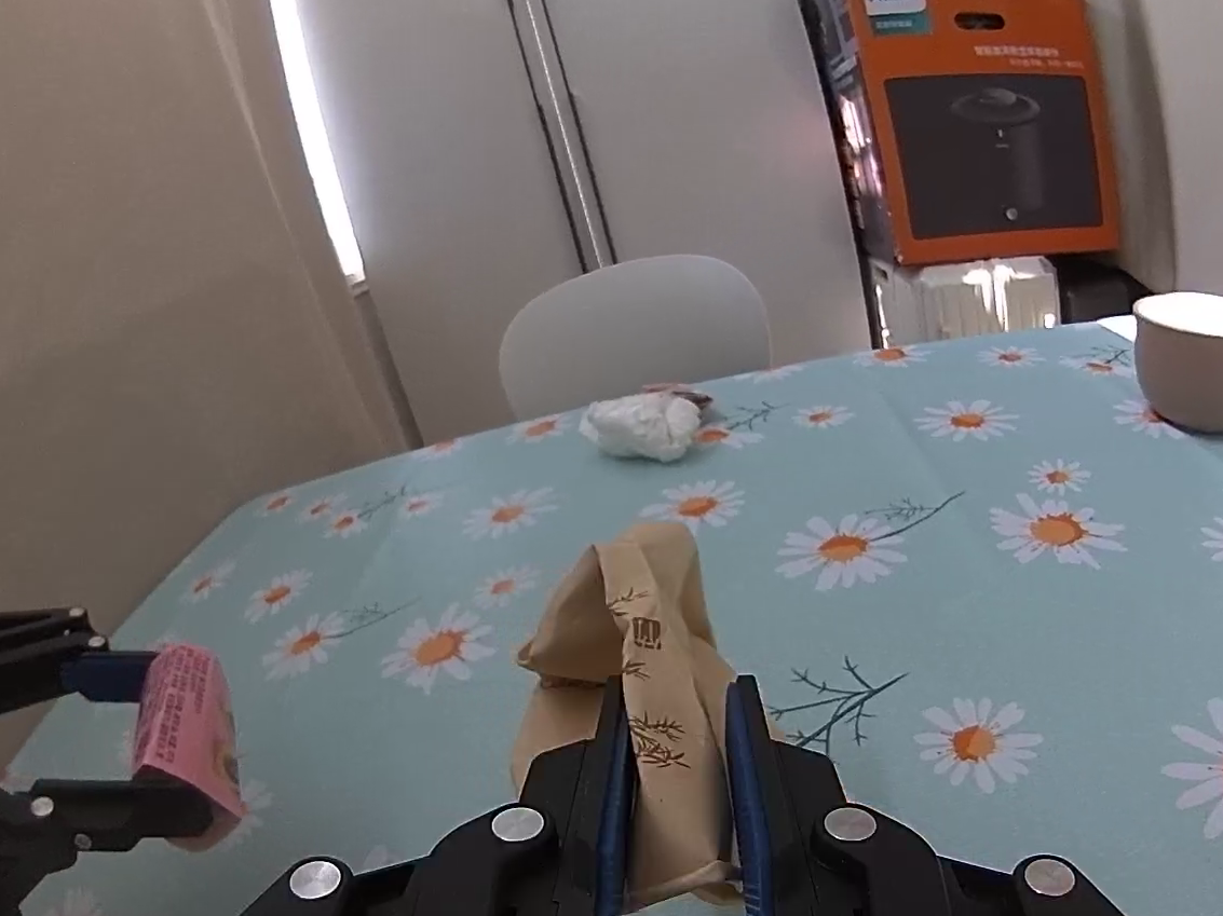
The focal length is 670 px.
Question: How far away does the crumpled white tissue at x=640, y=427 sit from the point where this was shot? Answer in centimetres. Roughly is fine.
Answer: Looks like 43 cm.

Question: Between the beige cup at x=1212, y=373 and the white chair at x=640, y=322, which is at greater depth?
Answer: I'd go with the white chair.

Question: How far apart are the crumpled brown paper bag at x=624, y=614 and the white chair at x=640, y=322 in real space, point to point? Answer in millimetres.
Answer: About 854 mm apart.

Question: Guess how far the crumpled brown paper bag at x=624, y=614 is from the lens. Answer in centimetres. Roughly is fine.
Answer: Approximately 12 cm.

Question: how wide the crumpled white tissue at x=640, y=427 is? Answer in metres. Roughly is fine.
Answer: Around 0.05 m across.

